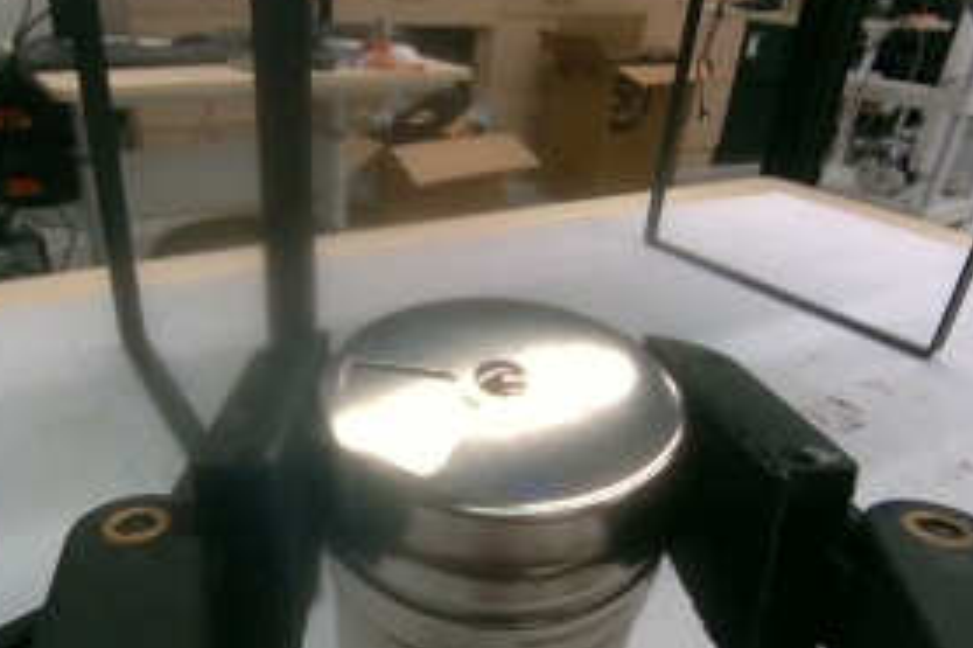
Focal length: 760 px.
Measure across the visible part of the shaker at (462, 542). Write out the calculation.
True size: about 3.2 cm
Endpoints: (334, 542), (663, 542)
Size in pixels = 663 - 334 = 329 px
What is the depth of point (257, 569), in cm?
7.1
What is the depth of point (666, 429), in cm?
7.3
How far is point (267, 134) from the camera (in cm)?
15.5
